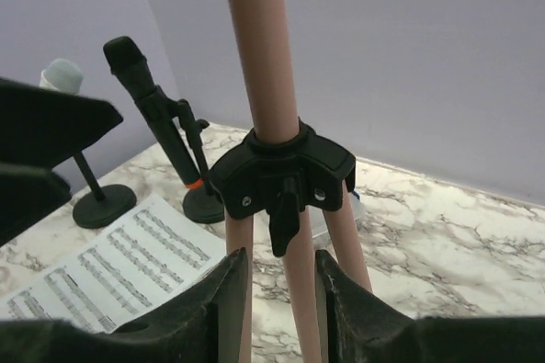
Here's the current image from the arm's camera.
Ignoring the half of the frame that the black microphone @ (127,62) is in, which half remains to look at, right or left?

right

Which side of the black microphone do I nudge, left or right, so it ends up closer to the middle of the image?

left

